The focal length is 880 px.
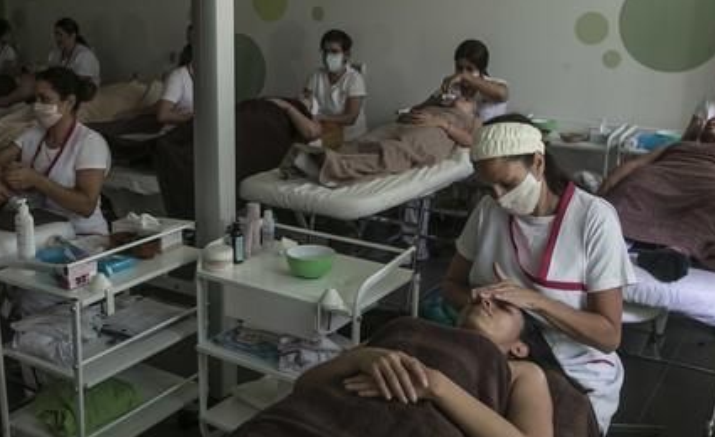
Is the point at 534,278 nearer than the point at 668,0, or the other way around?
the point at 534,278

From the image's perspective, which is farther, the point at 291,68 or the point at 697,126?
the point at 291,68

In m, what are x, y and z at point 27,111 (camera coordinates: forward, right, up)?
(4.96, -1.89, 0.61)

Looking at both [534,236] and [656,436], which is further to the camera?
[656,436]

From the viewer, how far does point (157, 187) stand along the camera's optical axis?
431 centimetres

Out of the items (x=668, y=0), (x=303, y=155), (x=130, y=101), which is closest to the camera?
(x=303, y=155)

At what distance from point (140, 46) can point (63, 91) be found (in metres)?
3.70

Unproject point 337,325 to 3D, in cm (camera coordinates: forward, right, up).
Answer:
(231, -5, -28)

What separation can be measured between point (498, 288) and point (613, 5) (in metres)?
3.10

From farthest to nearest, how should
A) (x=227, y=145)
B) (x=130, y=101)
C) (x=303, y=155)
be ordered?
(x=130, y=101), (x=303, y=155), (x=227, y=145)

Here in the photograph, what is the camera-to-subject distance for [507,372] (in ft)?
5.77

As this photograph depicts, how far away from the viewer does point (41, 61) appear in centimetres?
706

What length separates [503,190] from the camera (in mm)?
2159

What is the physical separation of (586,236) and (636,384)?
4.63 feet

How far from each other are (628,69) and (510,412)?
11.2 feet

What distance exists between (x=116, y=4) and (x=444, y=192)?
3016 millimetres

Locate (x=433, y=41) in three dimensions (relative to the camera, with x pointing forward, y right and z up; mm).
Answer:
(5242, 437, 1034)

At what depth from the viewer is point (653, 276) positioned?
106 inches

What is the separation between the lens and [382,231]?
485cm

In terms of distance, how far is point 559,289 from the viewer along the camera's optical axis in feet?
7.07

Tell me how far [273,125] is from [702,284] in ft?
8.05

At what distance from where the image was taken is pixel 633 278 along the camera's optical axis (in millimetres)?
2161

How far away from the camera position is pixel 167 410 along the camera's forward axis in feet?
8.67
